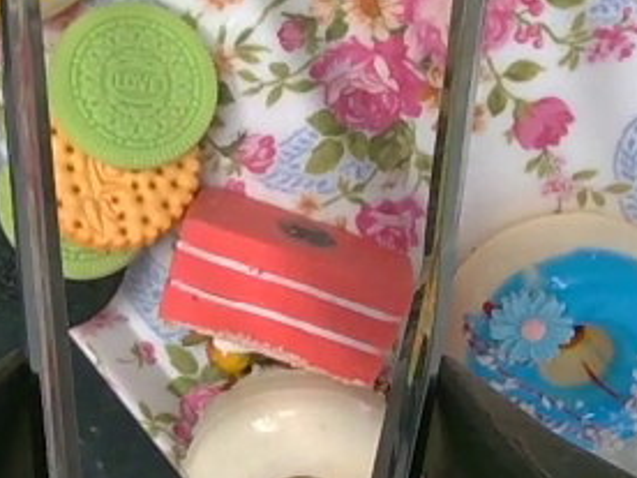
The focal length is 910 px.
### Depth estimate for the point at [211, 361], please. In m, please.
It's about 0.268 m away.

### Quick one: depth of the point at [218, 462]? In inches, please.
Somewhere near 10.1 in.

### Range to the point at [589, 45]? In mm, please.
It's roughly 245 mm from the lens.

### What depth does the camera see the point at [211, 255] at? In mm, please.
Around 244 mm.

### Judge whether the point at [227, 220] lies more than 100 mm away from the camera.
yep

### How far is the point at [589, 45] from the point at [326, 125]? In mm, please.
I'd say 73 mm.

